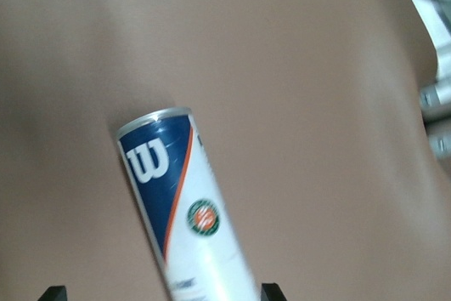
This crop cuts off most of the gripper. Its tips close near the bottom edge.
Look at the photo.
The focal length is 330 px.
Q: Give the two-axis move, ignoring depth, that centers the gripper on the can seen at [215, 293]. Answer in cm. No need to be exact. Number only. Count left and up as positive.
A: -3, -5
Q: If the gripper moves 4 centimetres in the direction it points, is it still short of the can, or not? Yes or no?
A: Yes
